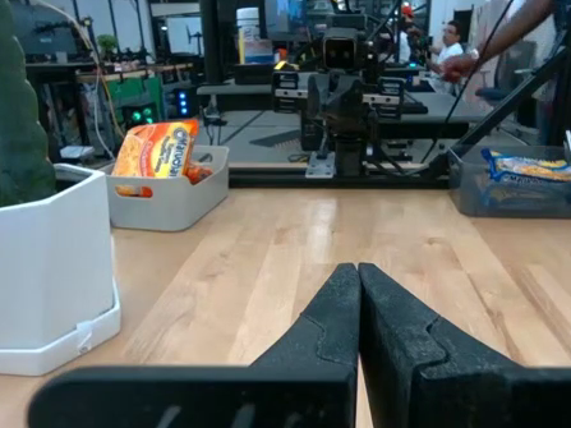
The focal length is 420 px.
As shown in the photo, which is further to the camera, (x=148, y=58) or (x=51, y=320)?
(x=148, y=58)

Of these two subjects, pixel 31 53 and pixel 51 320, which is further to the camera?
pixel 31 53

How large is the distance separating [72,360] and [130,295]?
3.92 inches

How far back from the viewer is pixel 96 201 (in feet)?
1.155

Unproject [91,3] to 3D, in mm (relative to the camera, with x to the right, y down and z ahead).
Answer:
(-2151, -2349, 4776)

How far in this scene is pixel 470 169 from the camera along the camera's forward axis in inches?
23.25

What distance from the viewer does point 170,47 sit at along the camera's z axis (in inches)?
216.48

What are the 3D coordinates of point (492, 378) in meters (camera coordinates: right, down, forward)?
(0.019, 0.015, 0.037)

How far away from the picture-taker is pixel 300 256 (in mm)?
504

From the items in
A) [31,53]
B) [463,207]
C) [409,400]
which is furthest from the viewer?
[31,53]

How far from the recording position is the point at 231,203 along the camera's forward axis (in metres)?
0.686

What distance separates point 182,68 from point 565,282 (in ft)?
19.512

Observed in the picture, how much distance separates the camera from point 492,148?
2.105 ft

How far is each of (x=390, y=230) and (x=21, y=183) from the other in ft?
1.371

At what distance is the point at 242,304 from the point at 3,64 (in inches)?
10.71

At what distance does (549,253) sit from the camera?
18.73 inches

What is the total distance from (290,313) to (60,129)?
172.85 inches

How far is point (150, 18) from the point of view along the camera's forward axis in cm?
529.4

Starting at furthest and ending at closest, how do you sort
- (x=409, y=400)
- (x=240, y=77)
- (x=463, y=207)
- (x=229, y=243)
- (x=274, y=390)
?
(x=240, y=77)
(x=463, y=207)
(x=229, y=243)
(x=409, y=400)
(x=274, y=390)

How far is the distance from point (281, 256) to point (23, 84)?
0.303 metres

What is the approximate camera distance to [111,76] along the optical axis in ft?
15.107

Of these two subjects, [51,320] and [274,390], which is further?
[51,320]

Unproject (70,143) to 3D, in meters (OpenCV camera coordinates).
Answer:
(-2.105, -0.693, 4.250)
